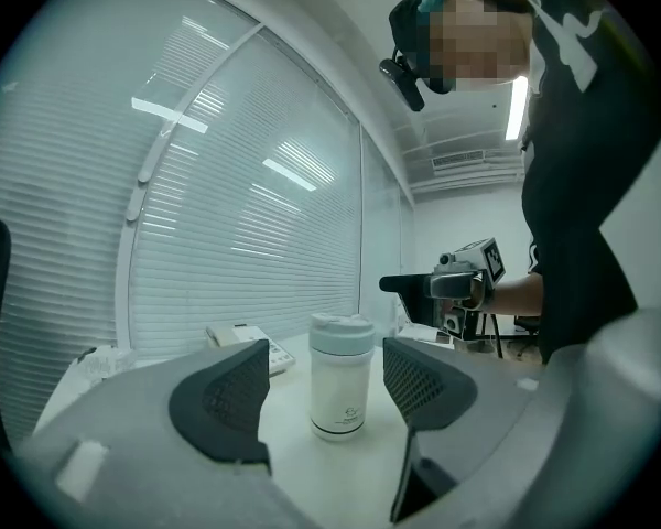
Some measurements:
From where the camera is, is the surface at [381, 302] the more distant one compared to the bottle near [337, 385]?
A. No B. Yes

B.

From where the camera is, is the surface at [432, 194] the more distant one compared to the surface at [478, 267]?
A. Yes B. No

A.

From where the camera is, is the surface at [390, 118] the more distant one compared to the surface at [299, 379]?
A. No B. Yes

B.

From where the camera is, is the surface at [380, 231] the more distant one compared to the surface at [245, 230]?
A. Yes B. No

A.

Length of the straight line joining the surface at [478, 267] and the bottle near [337, 385]?
A. 11.4 centimeters B. 25.0 centimeters

B.

Distance between the surface at [245, 230] and the surface at [380, 231] please
A. 119.5 centimeters B. 255.6 centimeters

A.

